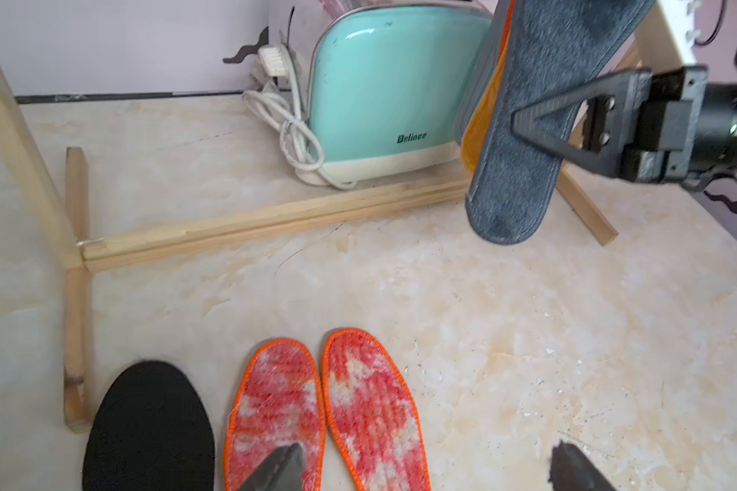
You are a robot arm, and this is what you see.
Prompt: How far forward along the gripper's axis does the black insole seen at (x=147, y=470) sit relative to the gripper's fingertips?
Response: 109 millimeters

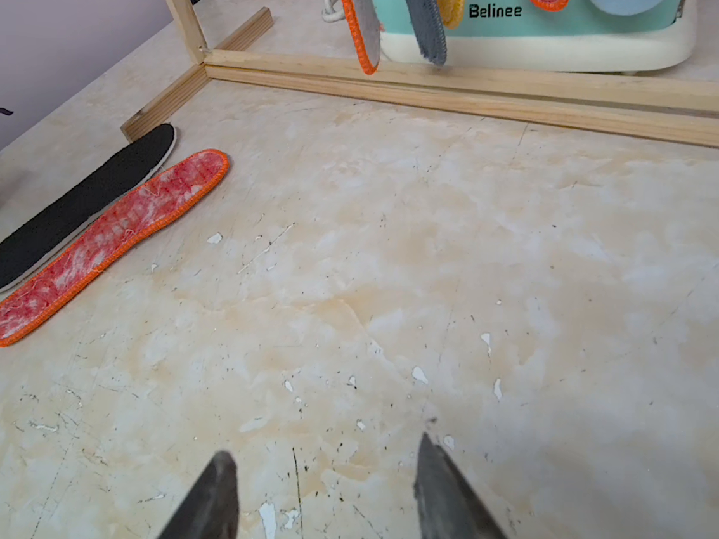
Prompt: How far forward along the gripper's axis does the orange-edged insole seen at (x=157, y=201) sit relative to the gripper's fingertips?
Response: 304 millimeters

